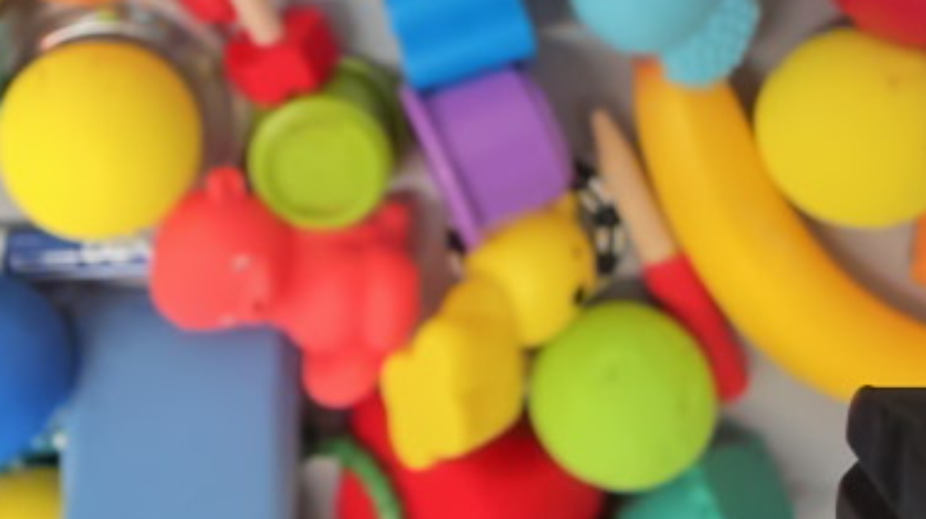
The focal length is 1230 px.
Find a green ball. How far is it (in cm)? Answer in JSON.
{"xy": [622, 400], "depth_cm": 39.2}
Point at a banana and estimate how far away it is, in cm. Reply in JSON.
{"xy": [795, 303], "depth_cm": 39.9}
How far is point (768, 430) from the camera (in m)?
0.456
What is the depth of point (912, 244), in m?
0.432
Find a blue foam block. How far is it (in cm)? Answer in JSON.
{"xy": [183, 422], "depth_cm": 41.1}
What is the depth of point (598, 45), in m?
0.408
